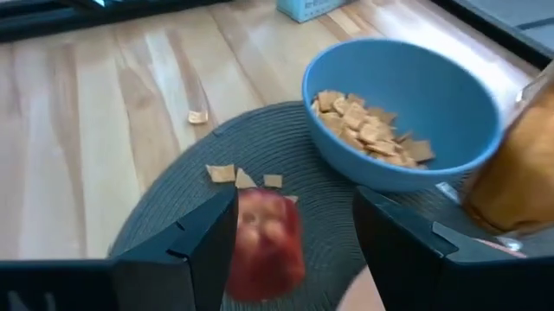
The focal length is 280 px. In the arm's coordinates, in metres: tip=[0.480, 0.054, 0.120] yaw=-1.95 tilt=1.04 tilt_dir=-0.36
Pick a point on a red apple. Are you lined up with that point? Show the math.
Red apple: pixel (268, 270)
Where the gripper would land, going straight down: (299, 251)
Offset right in the picture ≈ -0.017 m
Offset up in the picture ≈ -0.010 m
Picture right, in the arm's axes = (cos(yaw), sin(yaw)) = (cos(-1.95), sin(-1.95)) = (-0.370, -0.929)
Picture up, in the arm's axes = (-sin(yaw), cos(yaw)) = (0.929, -0.370)
Move = offset right × picture right + offset up × picture up = -0.017 × (-0.370, -0.929) + (-0.010) × (0.929, -0.370) = (-0.003, 0.019) m
New position = tip + move = (0.480, 0.054) + (-0.003, 0.019) = (0.477, 0.073) m
Length of the move = √((-0.003)² + 0.019²) = 0.019 m
Lined up (within 0.02 m)? 0.019 < 0.02, so yes
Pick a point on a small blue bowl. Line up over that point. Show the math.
Small blue bowl: pixel (409, 81)
Where the gripper would land, going straight down: (299, 251)
Offset right in the picture ≈ 0.115 m
Offset up in the picture ≈ 0.171 m
Picture right, in the arm's axes = (cos(yaw), sin(yaw)) = (cos(-1.95), sin(-1.95)) = (-0.370, -0.929)
Picture up, in the arm's axes = (-sin(yaw), cos(yaw)) = (0.929, -0.370)
Move = offset right × picture right + offset up × picture up = 0.115 × (-0.370, -0.929) + 0.171 × (0.929, -0.370) = (0.116, -0.170) m
New position = tip + move = (0.480, 0.054) + (0.116, -0.170) = (0.596, -0.116) m
Length of the move = √(0.116² + (-0.170)²) = 0.206 m
Lined up before moving (within 0.02 m)? 0.206 ≥ 0.02, so no
